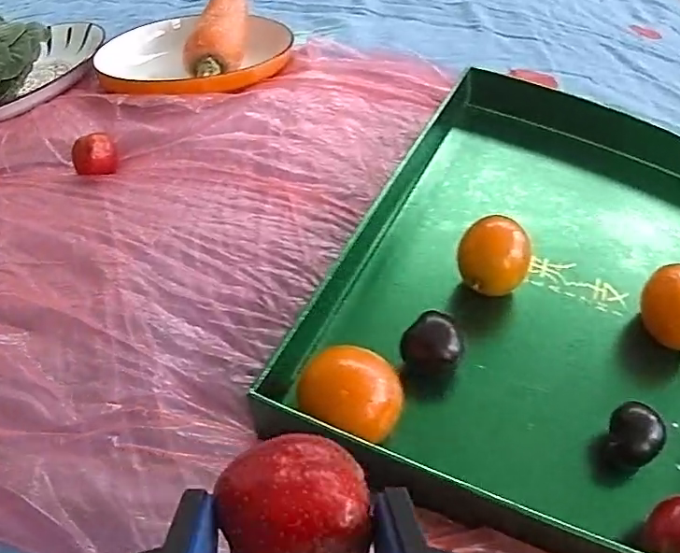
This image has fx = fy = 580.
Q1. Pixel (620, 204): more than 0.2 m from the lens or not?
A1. yes

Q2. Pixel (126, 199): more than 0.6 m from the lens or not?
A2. no

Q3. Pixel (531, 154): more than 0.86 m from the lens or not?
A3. no

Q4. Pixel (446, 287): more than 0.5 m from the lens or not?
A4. no

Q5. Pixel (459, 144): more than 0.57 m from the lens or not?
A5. no

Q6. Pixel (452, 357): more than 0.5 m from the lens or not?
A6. no

